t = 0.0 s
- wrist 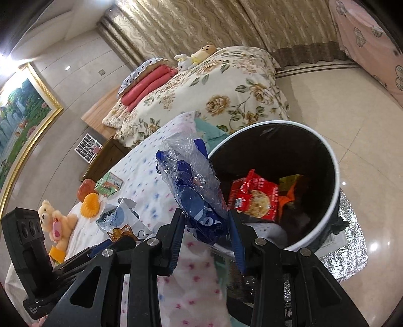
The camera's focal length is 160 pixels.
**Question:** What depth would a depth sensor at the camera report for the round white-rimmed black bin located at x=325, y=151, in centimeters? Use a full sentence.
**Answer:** From the lens, the round white-rimmed black bin located at x=325, y=151 is about 14.4 cm away.

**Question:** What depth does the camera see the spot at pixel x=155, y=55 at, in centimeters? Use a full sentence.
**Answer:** The camera is separated from the spot at pixel x=155, y=55 by 161.0 cm.

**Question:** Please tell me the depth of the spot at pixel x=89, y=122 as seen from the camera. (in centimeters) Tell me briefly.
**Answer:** The depth of the spot at pixel x=89, y=122 is 131.0 cm.

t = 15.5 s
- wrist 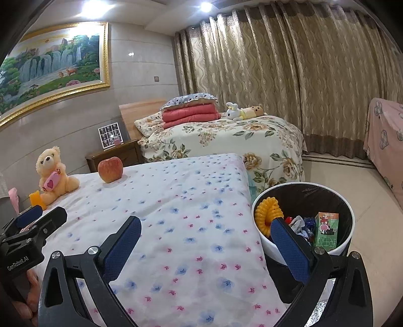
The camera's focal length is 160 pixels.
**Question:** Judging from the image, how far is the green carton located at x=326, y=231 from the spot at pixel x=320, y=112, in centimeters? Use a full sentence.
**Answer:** The spot at pixel x=320, y=112 lies at a distance from the green carton located at x=326, y=231 of about 187.2 cm.

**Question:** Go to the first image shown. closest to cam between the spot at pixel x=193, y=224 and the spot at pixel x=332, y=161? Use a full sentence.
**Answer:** Out of the spot at pixel x=193, y=224 and the spot at pixel x=332, y=161, closest to the camera is the spot at pixel x=193, y=224.

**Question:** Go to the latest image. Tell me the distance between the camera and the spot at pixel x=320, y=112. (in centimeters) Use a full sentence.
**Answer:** In camera coordinates, the spot at pixel x=320, y=112 has a depth of 138.9 cm.

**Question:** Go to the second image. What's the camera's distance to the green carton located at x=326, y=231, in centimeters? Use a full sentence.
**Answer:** The green carton located at x=326, y=231 has a depth from the camera of 20.4 cm.

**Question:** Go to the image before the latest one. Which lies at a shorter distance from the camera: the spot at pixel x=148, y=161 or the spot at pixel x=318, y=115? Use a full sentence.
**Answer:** Out of the spot at pixel x=148, y=161 and the spot at pixel x=318, y=115, closest to the camera is the spot at pixel x=148, y=161.

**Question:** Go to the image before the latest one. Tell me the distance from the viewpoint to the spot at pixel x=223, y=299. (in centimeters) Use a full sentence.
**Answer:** The distance between the lens and the spot at pixel x=223, y=299 is 12.2 cm.

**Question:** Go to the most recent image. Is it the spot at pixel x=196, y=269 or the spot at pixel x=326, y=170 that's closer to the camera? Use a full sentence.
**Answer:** The nearer to the camera, of the spot at pixel x=196, y=269 and the spot at pixel x=326, y=170, is the spot at pixel x=196, y=269.

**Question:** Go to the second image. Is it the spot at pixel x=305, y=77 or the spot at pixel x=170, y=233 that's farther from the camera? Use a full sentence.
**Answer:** Comparing the spot at pixel x=305, y=77 with the spot at pixel x=170, y=233, the object at greater depth is the spot at pixel x=305, y=77.

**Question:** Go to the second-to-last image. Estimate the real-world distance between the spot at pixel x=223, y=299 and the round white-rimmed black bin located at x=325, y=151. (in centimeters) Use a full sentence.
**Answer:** The direct distance between the spot at pixel x=223, y=299 and the round white-rimmed black bin located at x=325, y=151 works out to 20.2 cm.

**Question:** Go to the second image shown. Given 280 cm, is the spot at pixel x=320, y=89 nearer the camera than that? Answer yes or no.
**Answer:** yes

